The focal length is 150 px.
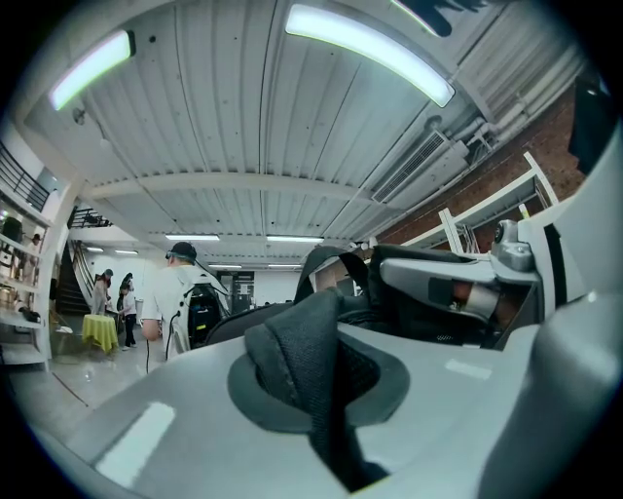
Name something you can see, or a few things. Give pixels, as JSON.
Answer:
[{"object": "bunched black mesh backpack strap", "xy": [298, 345]}, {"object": "person", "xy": [176, 293]}]

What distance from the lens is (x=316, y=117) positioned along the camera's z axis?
1.157m

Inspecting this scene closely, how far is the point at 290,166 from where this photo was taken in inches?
68.91

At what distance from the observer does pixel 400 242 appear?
2500 mm

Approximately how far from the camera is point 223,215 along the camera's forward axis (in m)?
2.650

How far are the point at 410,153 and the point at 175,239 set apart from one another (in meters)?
4.239

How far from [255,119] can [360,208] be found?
227.3 centimetres

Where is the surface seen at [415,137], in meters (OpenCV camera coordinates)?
(1.236, -1.314, 1.264)

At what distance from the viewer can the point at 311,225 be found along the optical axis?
10.917 ft

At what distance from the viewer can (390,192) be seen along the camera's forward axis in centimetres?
183.1

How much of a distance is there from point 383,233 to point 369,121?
2251mm

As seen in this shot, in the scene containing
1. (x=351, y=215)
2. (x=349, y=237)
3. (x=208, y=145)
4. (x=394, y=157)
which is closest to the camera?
(x=208, y=145)

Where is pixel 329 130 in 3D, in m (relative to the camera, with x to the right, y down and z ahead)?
(0.202, -1.256, 1.294)

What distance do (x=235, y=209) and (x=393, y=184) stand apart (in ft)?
8.658

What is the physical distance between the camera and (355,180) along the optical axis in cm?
204.2

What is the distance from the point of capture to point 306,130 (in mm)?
1288

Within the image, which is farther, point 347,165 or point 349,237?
point 349,237

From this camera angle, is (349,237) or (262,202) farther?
(349,237)
